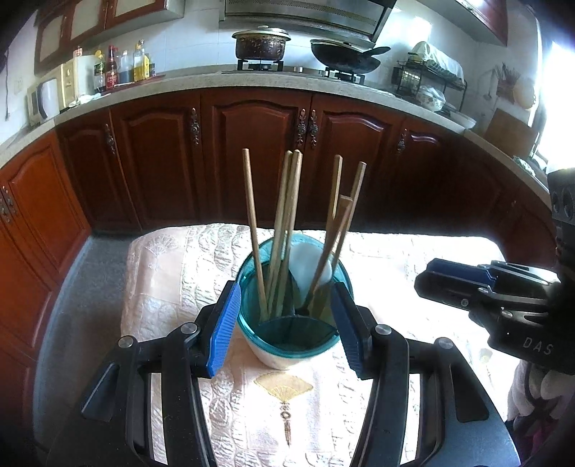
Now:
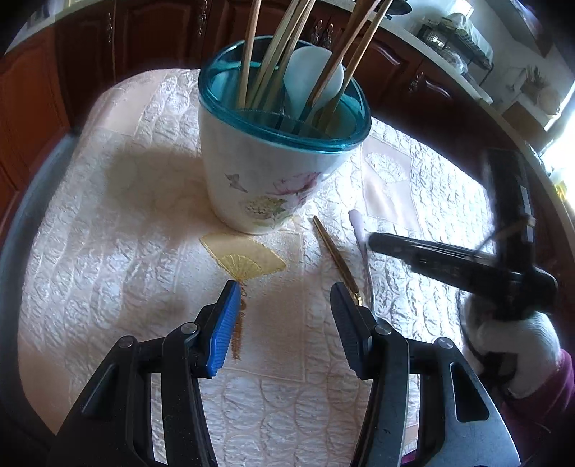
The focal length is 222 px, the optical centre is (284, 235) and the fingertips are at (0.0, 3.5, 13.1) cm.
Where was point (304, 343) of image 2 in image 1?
[330, 429]
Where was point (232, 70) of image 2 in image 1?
[249, 273]
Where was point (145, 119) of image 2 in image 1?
[185, 289]
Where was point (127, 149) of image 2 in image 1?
[178, 316]
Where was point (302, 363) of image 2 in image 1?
[330, 440]
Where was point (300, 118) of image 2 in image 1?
[305, 303]
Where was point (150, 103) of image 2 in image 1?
[184, 272]
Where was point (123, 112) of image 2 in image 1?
[163, 281]
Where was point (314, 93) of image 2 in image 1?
[312, 287]
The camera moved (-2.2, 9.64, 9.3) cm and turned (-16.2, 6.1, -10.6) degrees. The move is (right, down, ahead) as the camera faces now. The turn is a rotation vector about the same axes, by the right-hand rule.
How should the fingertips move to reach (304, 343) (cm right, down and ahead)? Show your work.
In image 1: (330, 429)
Lens distortion: too large to triangulate
Depth ≈ 15.9 cm
Right of the camera ≈ 1.6 cm
Down from the camera ≈ 8.6 cm
Offset = (right, down, depth) − fingertips = (1.6, 8.6, 15.9) − (0.0, 3.5, 13.1) = (1.6, 5.1, 2.8) cm
If I closed now, would that point be between the fingertips? no
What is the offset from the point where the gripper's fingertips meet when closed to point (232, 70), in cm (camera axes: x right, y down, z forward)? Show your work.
In image 1: (249, 273)
Lens distortion: too large to triangulate
Depth ≈ 12.9 cm
Right of the camera ≈ -3.9 cm
Down from the camera ≈ -12.4 cm
Offset = (right, down, depth) − fingertips = (-3.9, -12.4, 12.9) − (0.0, 3.5, 13.1) = (-3.9, -15.9, -0.2) cm
If I closed now, would that point be between the fingertips? no
